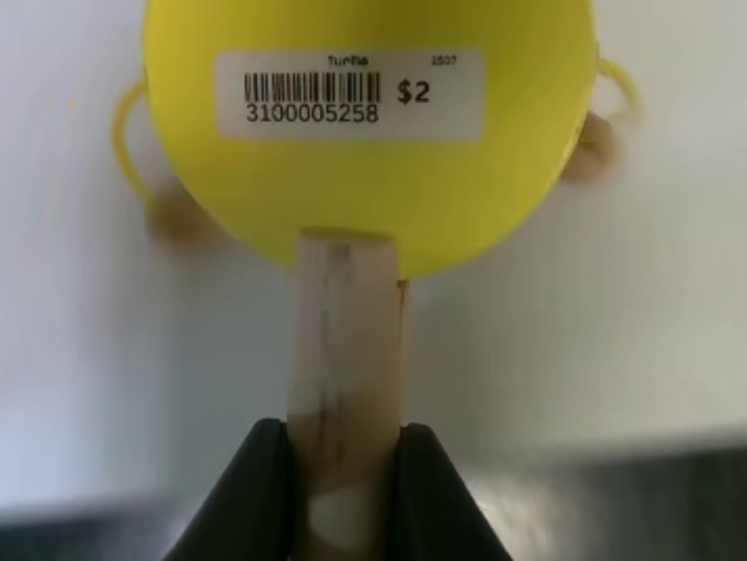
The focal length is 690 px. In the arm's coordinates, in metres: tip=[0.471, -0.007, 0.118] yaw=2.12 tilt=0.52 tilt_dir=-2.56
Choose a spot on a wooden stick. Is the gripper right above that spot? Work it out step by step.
Wooden stick: at (350, 363)
Where the gripper would land: (343, 434)
Offset right in the image ≈ 0.001 m
Offset up in the image ≈ 0.013 m
Image right, in the arm's axes = (cos(yaw), sin(yaw)) = (cos(2.12), sin(2.12)) = (-0.522, 0.853)
Image up, in the arm's axes = (-sin(yaw), cos(yaw)) = (-0.853, -0.522)
Move = offset right × image right + offset up × image up = 0.001 × (-0.522, 0.853) + 0.013 × (-0.853, -0.522) = (-0.012, -0.006) m
Target = tip + move = (0.471, -0.007) + (-0.012, -0.006) = (0.459, -0.013) m
Distance to move = √((-0.012)² + (-0.006)²) = 0.013 m
Lined up (within 0.02 m)? 0.013 < 0.02, so yes
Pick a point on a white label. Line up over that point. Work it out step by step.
White label: at (350, 91)
Where the gripper would land: (343, 434)
Offset right in the image ≈ 0.000 m
Offset up in the image ≈ 0.047 m
Image right, in the arm's axes = (cos(yaw), sin(yaw)) = (cos(2.12), sin(2.12)) = (-0.522, 0.853)
Image up, in the arm's axes = (-sin(yaw), cos(yaw)) = (-0.853, -0.522)
Move = offset right × image right + offset up × image up = 0.000 × (-0.522, 0.853) + 0.047 × (-0.853, -0.522) = (-0.040, -0.025) m
Target = tip + move = (0.471, -0.007) + (-0.040, -0.025) = (0.431, -0.032) m
Distance to move = √((-0.040)² + (-0.025)²) = 0.047 m
Lined up before the move (within 0.02 m)? 0.047 ≥ 0.02, so no
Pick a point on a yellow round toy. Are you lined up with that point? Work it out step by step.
Yellow round toy: at (367, 51)
Where the gripper would land: (343, 434)
Offset right in the image ≈ 0.003 m
Offset up in the image ≈ 0.051 m
Image right, in the arm's axes = (cos(yaw), sin(yaw)) = (cos(2.12), sin(2.12)) = (-0.522, 0.853)
Image up, in the arm's axes = (-sin(yaw), cos(yaw)) = (-0.853, -0.522)
Move = offset right × image right + offset up × image up = 0.003 × (-0.522, 0.853) + 0.051 × (-0.853, -0.522) = (-0.045, -0.024) m
Target = tip + move = (0.471, -0.007) + (-0.045, -0.024) = (0.426, -0.031) m
Distance to move = √((-0.045)² + (-0.024)²) = 0.051 m
Lined up (within 0.02 m)? 0.051 ≥ 0.02, so no
